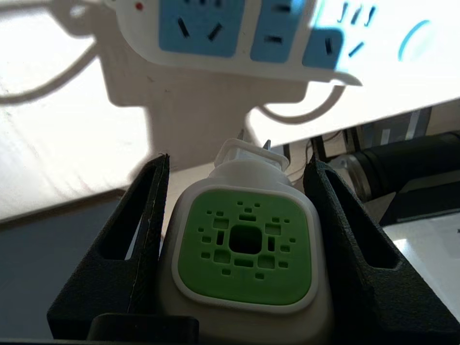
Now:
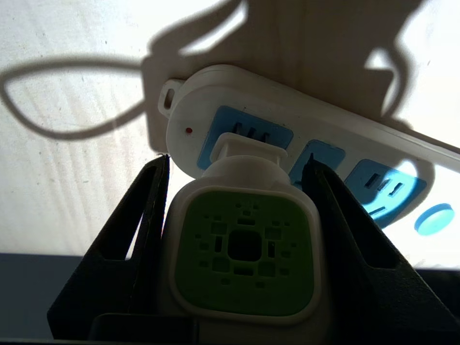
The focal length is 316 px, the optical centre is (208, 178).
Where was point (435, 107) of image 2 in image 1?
out of view
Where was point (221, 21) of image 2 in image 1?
out of view
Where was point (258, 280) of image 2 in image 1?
on the gripper
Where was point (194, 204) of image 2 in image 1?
on the gripper
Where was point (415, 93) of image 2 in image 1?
out of view
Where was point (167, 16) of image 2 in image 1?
out of view
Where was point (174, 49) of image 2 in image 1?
out of view
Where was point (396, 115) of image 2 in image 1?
out of view
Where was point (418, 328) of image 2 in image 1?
on the gripper
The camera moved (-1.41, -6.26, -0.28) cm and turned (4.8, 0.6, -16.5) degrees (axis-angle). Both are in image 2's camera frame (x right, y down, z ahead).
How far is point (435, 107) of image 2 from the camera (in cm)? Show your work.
Same point in image 1: out of view, so can't triangulate
Depth: about 15.5 cm
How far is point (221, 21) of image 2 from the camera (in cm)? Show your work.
Same point in image 1: out of view, so can't triangulate
Depth: about 14.1 cm
